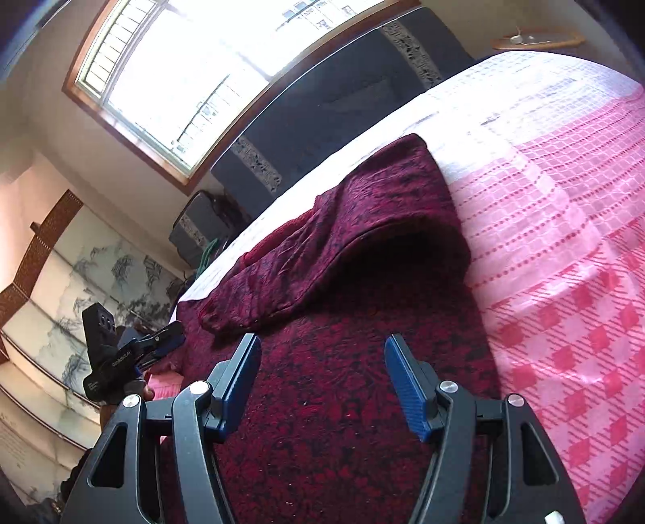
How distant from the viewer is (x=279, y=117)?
1.091 metres

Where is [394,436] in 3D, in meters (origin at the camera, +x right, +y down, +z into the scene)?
(0.038, 0.086, 0.108)

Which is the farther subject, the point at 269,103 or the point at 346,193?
the point at 269,103

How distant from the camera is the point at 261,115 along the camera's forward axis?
3.612 ft

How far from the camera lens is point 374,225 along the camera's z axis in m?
0.163

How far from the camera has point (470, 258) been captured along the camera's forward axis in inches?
5.89

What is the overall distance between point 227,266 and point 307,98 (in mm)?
961

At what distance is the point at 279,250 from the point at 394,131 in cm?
28.7

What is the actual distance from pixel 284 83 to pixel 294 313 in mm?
1397

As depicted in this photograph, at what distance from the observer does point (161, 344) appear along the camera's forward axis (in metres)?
0.239

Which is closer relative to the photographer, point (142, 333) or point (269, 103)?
point (269, 103)

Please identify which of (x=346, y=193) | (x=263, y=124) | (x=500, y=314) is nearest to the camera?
(x=500, y=314)

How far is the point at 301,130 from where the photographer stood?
1.116 metres

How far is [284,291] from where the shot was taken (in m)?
0.258

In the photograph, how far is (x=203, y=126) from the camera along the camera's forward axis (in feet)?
4.811

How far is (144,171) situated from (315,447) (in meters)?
2.107

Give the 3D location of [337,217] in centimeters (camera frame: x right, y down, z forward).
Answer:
(1.6, -5.7, 24.8)

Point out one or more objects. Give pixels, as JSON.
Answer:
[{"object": "painted screen", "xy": [60, 315]}, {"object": "pink checked cover", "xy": [564, 282]}]
